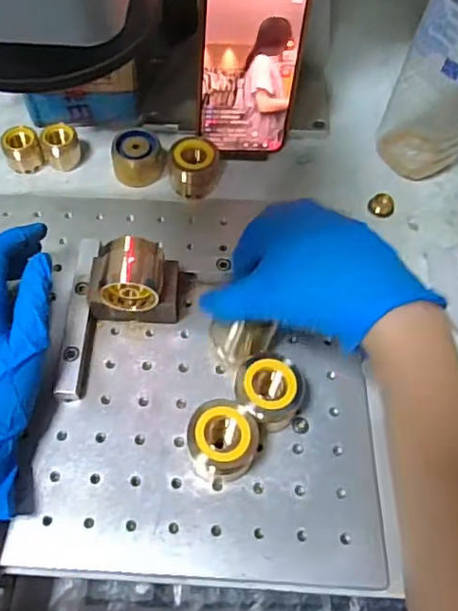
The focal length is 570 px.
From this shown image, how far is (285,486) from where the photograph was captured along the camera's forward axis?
0.359 meters

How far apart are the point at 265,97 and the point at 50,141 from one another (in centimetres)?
18.2

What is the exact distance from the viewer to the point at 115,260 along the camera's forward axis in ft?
1.200

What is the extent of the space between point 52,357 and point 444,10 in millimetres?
347

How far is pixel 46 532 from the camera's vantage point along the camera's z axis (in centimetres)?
33.8

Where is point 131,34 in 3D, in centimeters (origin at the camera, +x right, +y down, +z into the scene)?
(-3.4, -9.4, 19.0)

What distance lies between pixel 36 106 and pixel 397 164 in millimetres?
320

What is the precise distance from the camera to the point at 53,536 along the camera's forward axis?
338mm

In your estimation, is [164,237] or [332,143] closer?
[164,237]

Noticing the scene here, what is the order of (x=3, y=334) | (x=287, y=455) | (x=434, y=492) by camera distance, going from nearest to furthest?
1. (x=434, y=492)
2. (x=3, y=334)
3. (x=287, y=455)

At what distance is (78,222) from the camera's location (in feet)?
1.460

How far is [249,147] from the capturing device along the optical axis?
1.589ft

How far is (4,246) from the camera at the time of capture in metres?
0.350

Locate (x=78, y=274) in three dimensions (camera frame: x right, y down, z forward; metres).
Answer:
(-0.109, -0.023, 0.401)

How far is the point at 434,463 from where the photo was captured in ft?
0.956

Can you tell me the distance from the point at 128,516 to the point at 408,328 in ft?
0.643

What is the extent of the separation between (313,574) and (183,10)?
0.407 metres

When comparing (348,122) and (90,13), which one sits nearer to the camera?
(90,13)

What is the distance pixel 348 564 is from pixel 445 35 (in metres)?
0.339

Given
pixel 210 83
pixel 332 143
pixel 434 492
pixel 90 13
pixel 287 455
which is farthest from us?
pixel 332 143

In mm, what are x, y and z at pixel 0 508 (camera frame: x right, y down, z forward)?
(-125, 110, 312)

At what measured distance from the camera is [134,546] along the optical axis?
340 millimetres

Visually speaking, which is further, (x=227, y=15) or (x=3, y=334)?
(x=227, y=15)
